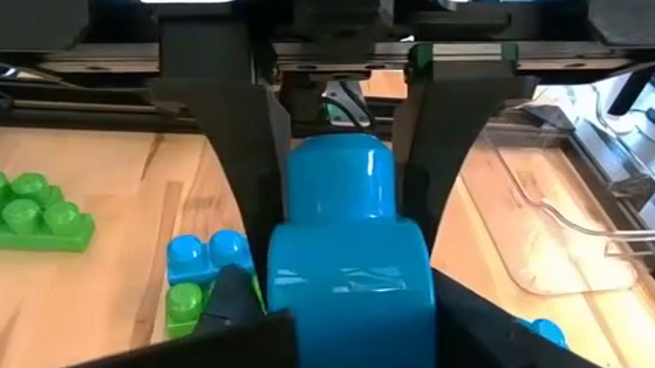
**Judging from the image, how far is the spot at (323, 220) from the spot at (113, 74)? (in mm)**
80

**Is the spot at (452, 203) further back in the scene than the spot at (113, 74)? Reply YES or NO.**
YES.

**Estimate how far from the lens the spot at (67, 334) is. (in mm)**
348

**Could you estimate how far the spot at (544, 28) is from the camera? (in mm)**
118

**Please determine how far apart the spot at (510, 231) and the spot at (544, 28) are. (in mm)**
400

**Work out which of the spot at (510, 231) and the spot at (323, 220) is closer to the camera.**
spot at (323, 220)

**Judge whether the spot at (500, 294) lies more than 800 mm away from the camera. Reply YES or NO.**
NO.

